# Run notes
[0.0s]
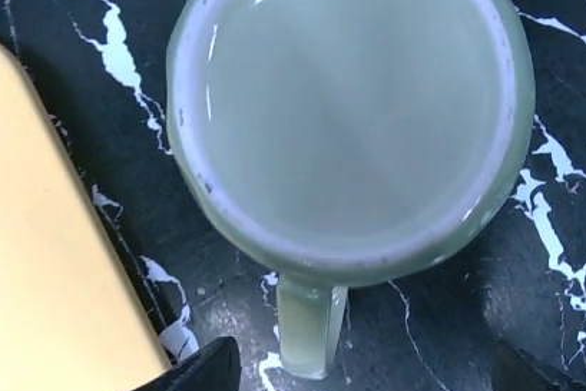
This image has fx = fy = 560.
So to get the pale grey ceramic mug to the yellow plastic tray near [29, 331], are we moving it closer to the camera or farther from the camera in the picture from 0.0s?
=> Farther.
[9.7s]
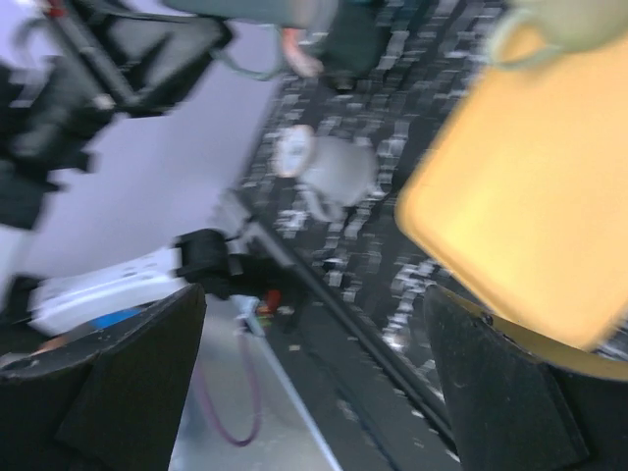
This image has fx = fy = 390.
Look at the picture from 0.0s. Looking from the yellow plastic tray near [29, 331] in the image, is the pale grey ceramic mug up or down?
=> Up.
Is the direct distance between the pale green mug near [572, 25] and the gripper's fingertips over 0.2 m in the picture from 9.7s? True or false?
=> True.
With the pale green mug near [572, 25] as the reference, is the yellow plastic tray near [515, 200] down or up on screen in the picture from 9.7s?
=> Down.
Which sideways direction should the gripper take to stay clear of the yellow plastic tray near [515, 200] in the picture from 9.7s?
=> Left.
